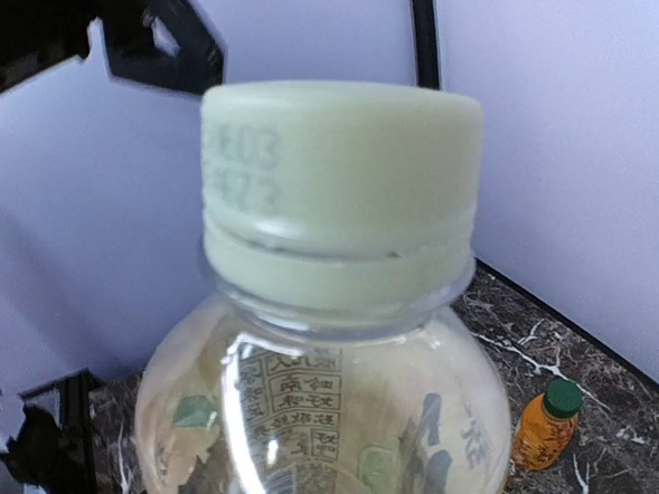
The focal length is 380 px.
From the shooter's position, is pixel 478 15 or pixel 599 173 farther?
pixel 478 15

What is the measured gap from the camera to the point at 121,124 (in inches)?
16.74

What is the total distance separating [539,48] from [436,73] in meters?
0.215

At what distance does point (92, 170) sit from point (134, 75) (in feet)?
1.345

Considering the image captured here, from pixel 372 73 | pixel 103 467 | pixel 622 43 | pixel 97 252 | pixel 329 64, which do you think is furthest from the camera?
pixel 372 73

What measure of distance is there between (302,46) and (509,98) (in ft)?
1.042

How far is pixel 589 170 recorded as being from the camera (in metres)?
0.430

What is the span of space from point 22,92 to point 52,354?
0.415 meters

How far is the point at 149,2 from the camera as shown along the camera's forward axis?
78mm

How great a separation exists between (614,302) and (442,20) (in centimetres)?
52.1

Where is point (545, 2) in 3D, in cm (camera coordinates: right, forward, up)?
(28.6, 37.6, 31.7)

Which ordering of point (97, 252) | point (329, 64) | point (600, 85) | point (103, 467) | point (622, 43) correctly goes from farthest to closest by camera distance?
point (329, 64), point (97, 252), point (103, 467), point (600, 85), point (622, 43)

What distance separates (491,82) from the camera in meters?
0.521

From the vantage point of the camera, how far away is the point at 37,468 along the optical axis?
0.962 ft

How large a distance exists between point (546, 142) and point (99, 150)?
61.3 cm

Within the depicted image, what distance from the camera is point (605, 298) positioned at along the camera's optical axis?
1.524 feet

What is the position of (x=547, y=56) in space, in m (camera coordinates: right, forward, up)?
(0.296, 0.415, 0.254)

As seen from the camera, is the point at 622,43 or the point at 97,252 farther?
the point at 97,252

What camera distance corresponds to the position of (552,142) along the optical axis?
1.539 feet

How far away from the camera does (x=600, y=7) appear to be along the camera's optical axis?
0.314 meters

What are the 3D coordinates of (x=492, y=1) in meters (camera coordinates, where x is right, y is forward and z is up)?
(0.242, 0.446, 0.356)

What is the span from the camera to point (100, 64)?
0.376 metres

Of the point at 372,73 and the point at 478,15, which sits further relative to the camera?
the point at 372,73
